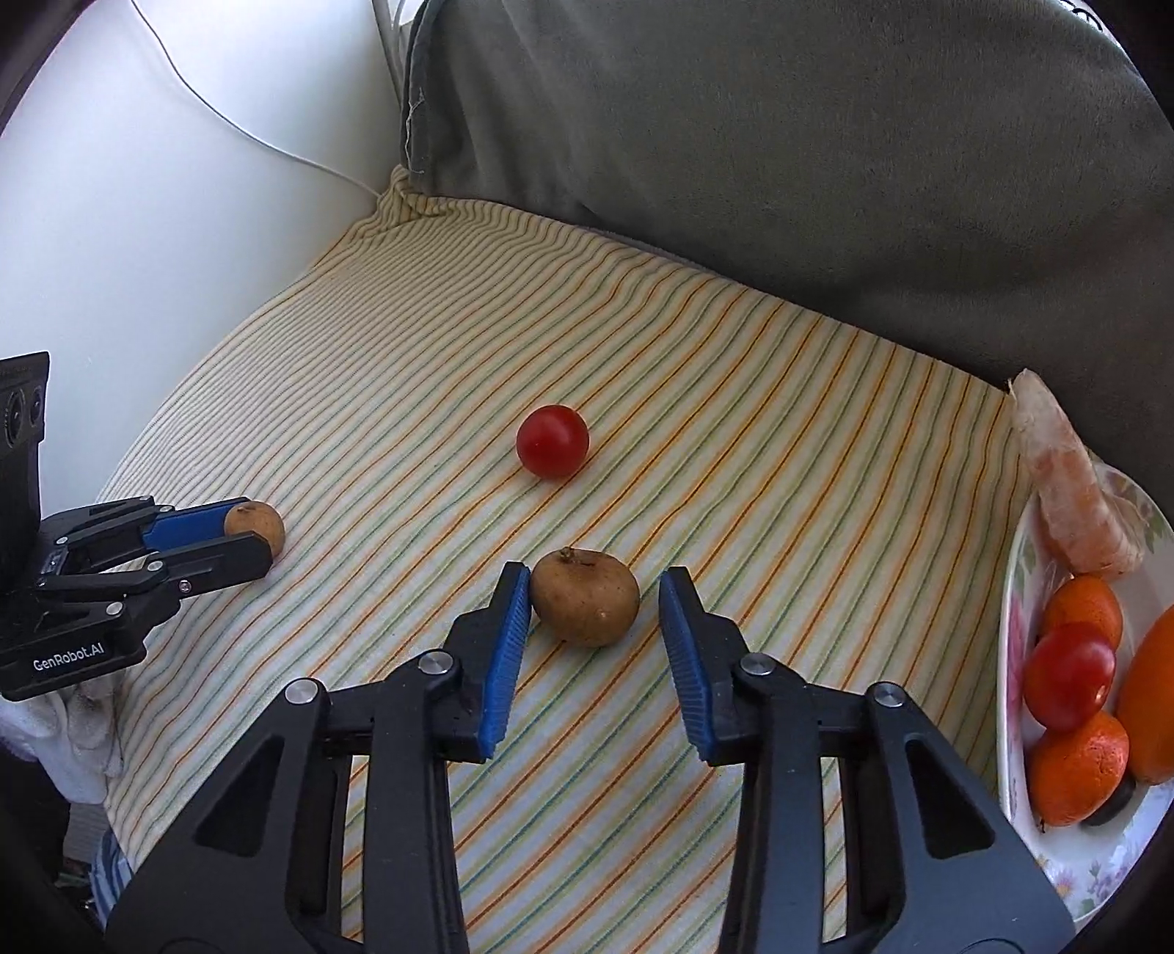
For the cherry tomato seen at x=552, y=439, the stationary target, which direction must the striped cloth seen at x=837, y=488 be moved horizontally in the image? left
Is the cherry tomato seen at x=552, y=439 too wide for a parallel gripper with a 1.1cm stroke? yes
